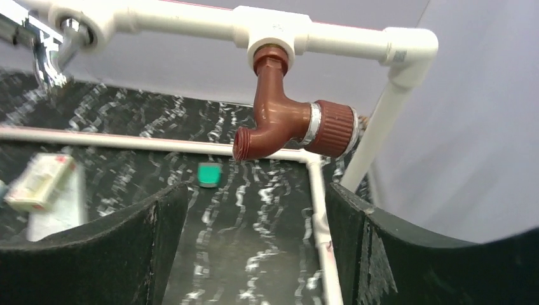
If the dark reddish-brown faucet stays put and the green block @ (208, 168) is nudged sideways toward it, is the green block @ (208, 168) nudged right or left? right
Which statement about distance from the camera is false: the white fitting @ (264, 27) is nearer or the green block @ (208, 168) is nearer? the green block is nearer
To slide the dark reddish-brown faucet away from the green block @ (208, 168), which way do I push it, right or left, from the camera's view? right
